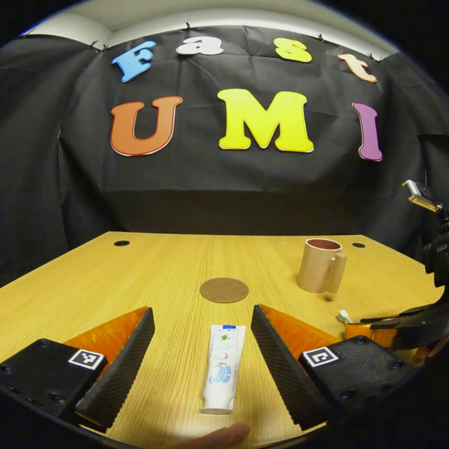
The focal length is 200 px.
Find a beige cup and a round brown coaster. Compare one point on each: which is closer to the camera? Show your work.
Beige cup: pixel (323, 259), depth ~ 30.2 cm
Round brown coaster: pixel (224, 290), depth ~ 34.9 cm
Comparison: 30.2 < 34.9
Answer: beige cup
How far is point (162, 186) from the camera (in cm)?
65.7
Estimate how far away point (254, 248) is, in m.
0.57
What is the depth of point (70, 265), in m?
0.42
